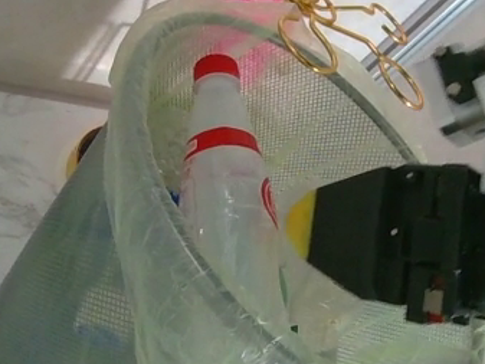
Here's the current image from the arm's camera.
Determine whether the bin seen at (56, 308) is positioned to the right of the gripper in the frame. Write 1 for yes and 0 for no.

0

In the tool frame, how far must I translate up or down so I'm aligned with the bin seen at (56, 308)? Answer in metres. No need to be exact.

0.16 m down.

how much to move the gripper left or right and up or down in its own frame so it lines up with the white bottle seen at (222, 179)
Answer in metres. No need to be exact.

0.01 m to the left, 0.09 m down.

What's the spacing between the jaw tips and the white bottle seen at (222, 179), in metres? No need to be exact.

About 0.22 m.

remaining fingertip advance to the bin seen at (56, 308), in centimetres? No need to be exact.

About 17 cm.

